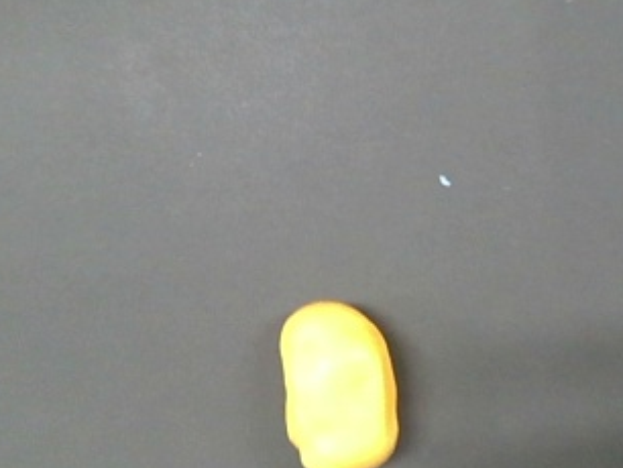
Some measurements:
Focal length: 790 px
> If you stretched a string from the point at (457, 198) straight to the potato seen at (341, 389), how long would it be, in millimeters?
121 mm
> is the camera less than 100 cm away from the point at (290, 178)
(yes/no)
yes
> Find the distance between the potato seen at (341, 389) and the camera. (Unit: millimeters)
400 mm
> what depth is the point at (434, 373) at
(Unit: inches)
17.1 in
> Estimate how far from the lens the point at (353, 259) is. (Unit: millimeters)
438 mm
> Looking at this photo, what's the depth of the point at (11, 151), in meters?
0.463 m
